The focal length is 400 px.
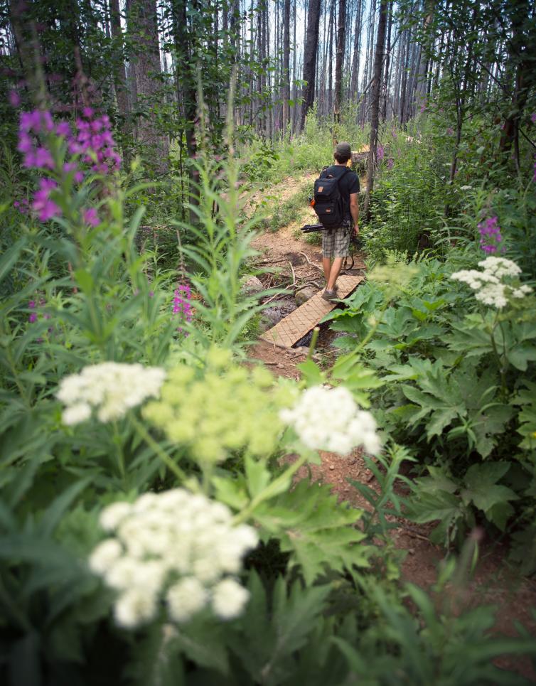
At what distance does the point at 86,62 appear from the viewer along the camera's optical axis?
4773 millimetres

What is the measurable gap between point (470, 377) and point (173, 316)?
185 centimetres

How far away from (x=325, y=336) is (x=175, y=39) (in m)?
4.35

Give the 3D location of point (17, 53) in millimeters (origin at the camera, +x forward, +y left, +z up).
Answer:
(4832, 3013, 3479)

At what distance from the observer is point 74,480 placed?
1.34 meters

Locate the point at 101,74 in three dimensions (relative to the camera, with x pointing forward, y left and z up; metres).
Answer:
(4.88, 2.03, 3.26)

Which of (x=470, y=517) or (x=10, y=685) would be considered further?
(x=470, y=517)

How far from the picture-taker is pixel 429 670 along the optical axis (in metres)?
0.90

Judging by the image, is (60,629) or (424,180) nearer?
(60,629)

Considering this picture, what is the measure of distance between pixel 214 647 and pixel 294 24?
121ft

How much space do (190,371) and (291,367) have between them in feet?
10.9

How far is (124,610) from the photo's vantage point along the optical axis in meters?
0.69

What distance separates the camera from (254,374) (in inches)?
49.8

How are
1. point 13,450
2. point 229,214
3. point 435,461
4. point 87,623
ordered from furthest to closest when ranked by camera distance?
point 435,461
point 229,214
point 13,450
point 87,623

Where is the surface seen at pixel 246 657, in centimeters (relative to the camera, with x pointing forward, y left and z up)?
(108, 6, -85)

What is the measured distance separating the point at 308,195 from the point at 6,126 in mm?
6450

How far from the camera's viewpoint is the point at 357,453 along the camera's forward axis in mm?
3174

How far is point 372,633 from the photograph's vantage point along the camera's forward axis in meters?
1.14

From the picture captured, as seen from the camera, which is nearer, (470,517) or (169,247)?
(470,517)

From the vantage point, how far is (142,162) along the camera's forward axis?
5207 millimetres

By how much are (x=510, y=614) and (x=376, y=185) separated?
27.7 feet

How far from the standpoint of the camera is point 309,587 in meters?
1.25

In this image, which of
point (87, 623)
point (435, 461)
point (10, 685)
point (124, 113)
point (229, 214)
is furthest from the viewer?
point (124, 113)
